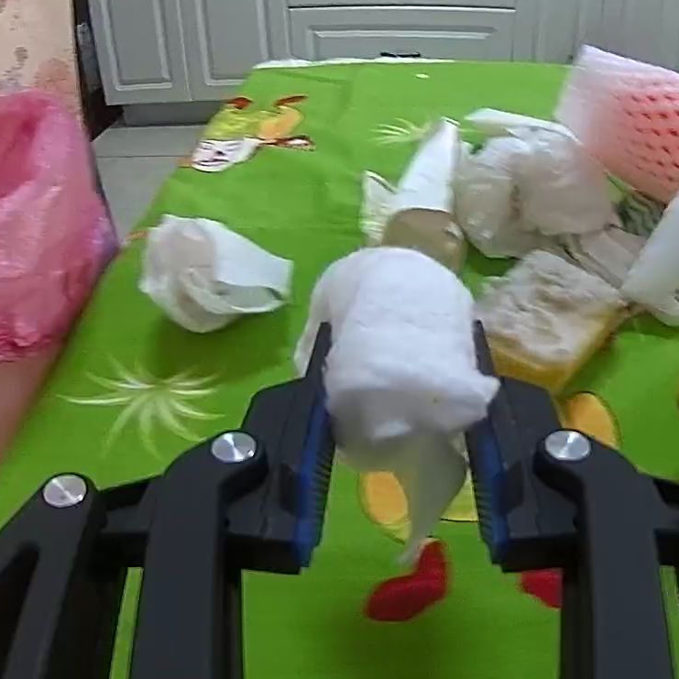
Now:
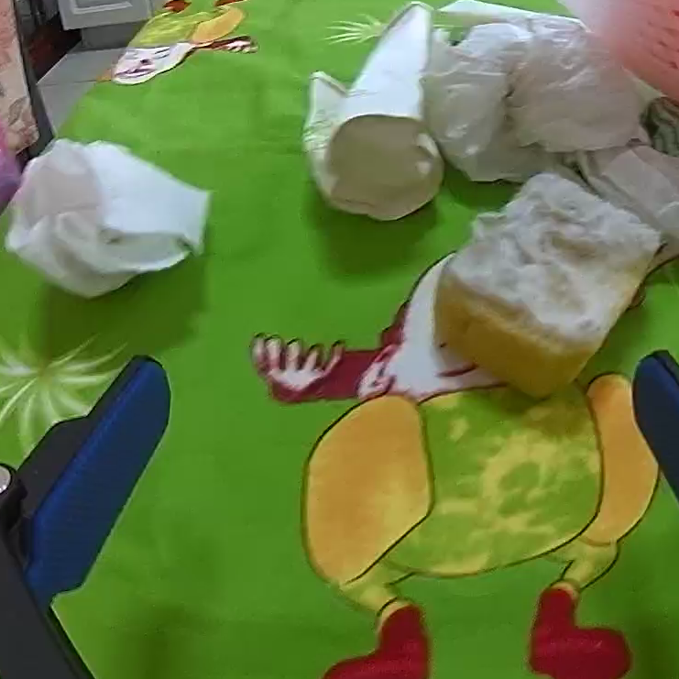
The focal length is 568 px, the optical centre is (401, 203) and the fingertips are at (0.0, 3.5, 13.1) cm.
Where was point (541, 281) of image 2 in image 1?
[530, 323]
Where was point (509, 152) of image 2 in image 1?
[516, 235]
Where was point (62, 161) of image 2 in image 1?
[187, 230]
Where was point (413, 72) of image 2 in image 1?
[443, 176]
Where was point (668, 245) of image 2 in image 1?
[635, 303]
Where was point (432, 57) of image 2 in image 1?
[458, 164]
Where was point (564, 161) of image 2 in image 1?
[557, 242]
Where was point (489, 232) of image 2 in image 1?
[496, 291]
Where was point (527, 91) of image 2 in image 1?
[528, 190]
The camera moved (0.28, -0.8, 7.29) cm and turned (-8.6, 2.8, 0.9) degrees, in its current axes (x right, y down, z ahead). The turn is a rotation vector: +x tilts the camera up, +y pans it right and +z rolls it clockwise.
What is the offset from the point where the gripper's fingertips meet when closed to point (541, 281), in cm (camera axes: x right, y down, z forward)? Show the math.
Match in image 1: (530, 323)
Lens distortion: small
With the camera's turn undone = (530, 323) rotated by (8.6, -2.8, -0.9) degrees = (500, 234)
Parallax in y = 234 - 281 = -47 px
Pixels from centre = 234 - 203 = 31 px
Depth = (focal length * move down - pixels from centre * move ahead) / parallax = (568 * (-0.8) - 31 * 7.29) / (-47) = (-454.4 - 225.99) / (-47) = -680.39 / (-47) = 14.5 cm
Right of the camera ~ 3.7 cm
Down from the camera ~ 2.1 cm
Offset = (right, down, depth) - fingertips = (3.7, 2.1, 14.5) - (0.0, 3.5, 13.1) = (3.7, -1.4, 1.4) cm
If I closed now, would that point be between the fingertips? no
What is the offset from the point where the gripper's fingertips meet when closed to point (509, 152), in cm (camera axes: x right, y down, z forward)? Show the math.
Match in image 1: (516, 235)
Lens distortion: too large to triangulate
Estimated depth ~ 21.8 cm
Right of the camera = (x - centre x) * depth / focal length = (509 - 401) * 21.8 / 568 = 4.1 cm
Down from the camera = (y - centre y) * depth / focal length = (152 - 203) * 21.8 / 568 = -2.0 cm
Offset = (right, down, depth) - fingertips = (4.1, -2.0, 21.8) - (0.0, 3.5, 13.1) = (4.1, -5.5, 8.7) cm
If I closed now, would that point be between the fingertips? no
